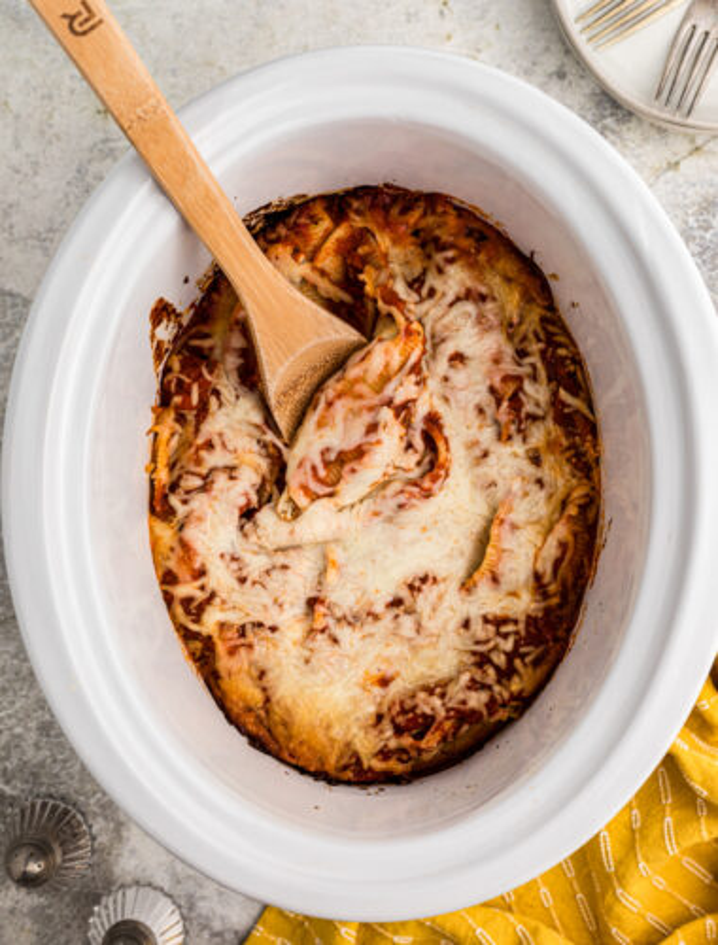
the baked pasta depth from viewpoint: 54.5cm.
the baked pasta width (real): 18.2cm.
